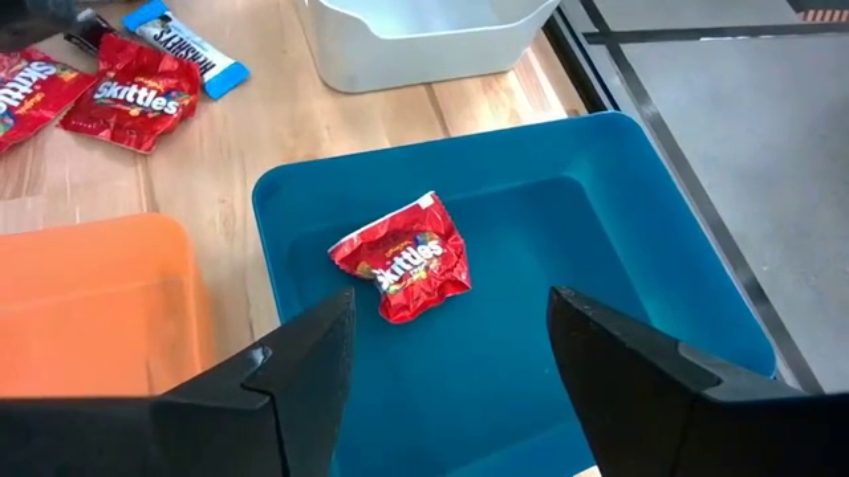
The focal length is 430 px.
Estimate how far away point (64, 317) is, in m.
0.234
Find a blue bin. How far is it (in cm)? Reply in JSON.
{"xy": [559, 191], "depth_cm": 33.6}
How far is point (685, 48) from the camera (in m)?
1.832
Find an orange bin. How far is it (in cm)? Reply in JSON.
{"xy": [108, 326], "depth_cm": 23.7}
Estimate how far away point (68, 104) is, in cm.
28.3
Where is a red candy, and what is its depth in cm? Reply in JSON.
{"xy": [402, 252], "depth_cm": 27.2}
